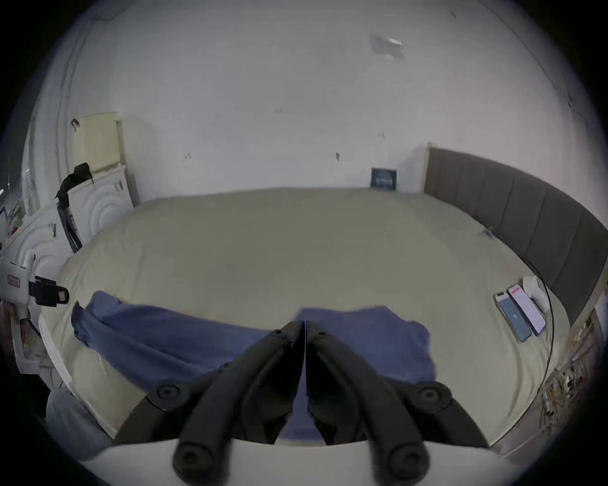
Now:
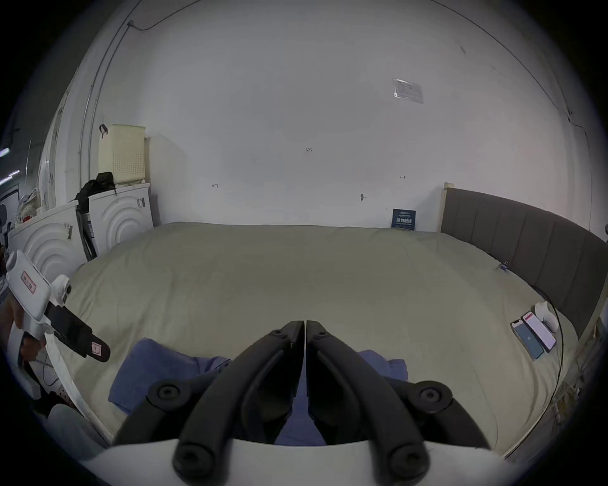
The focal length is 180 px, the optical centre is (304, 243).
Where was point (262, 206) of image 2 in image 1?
[235, 172]
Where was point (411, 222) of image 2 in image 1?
[391, 182]
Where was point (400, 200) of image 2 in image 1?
[379, 159]
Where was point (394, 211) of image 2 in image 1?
[373, 170]
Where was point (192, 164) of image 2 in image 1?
[165, 139]
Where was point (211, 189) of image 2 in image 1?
[184, 161]
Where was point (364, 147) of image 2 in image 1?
[339, 105]
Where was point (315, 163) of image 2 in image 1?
[286, 124]
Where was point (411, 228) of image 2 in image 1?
[392, 188]
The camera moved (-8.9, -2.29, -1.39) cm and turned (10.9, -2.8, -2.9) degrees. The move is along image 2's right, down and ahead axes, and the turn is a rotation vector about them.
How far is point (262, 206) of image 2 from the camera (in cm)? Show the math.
Same point in image 1: (235, 172)
Lens distortion: too large to triangulate
Depth ≈ 110.8 cm
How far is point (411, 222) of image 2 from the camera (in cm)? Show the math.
Same point in image 1: (391, 182)
Lens distortion: too large to triangulate
Depth ≈ 106.7 cm
